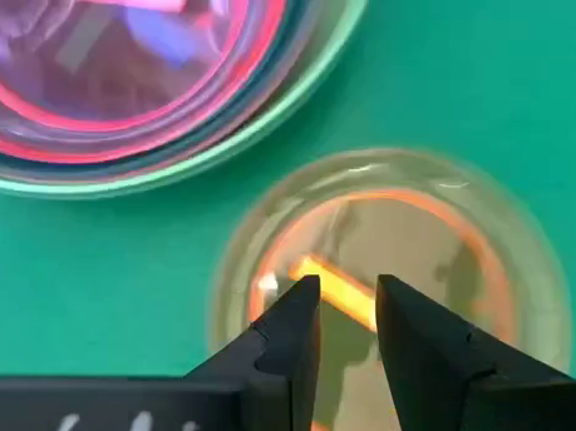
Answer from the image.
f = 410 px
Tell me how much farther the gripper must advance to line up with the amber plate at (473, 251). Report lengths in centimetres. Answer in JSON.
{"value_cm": 7.8}
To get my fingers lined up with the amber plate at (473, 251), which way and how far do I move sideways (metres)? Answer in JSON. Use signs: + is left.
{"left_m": -0.065}
